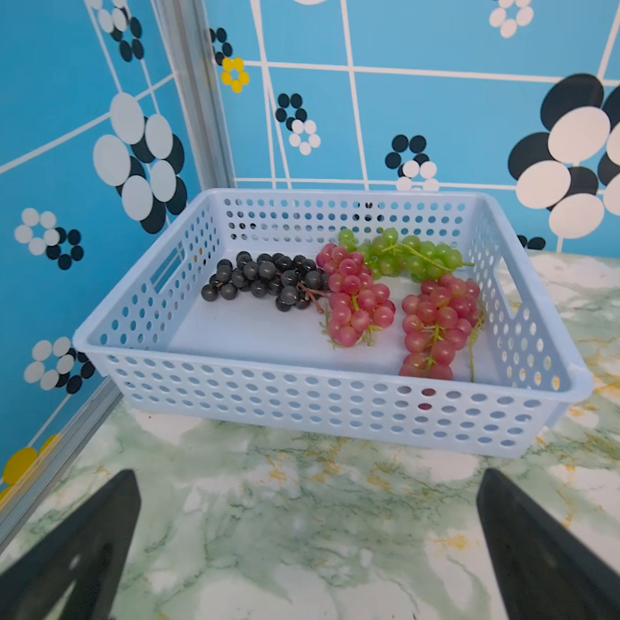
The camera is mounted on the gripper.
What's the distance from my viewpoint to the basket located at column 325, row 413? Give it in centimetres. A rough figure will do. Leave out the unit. 25
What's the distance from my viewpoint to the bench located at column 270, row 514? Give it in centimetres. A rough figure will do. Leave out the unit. 24
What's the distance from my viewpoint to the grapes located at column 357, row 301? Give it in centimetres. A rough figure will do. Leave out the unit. 34
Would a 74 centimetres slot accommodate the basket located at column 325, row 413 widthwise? yep
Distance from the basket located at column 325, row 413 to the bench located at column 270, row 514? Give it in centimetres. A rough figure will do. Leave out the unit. 7
